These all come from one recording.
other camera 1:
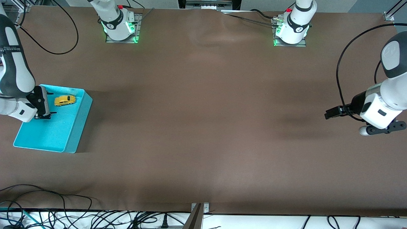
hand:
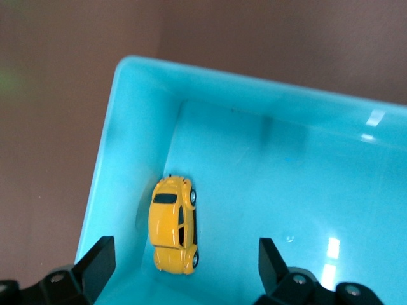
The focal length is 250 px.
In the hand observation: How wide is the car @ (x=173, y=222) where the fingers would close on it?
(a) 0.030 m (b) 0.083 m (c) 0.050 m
(c) 0.050 m

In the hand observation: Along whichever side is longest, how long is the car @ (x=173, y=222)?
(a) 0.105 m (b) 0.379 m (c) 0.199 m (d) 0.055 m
(a) 0.105 m

